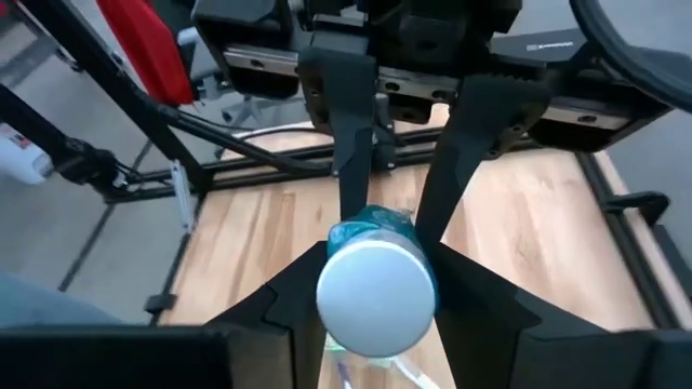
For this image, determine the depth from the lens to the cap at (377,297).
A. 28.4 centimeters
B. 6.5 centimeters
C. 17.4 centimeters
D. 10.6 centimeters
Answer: B
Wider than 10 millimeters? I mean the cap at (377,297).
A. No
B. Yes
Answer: B
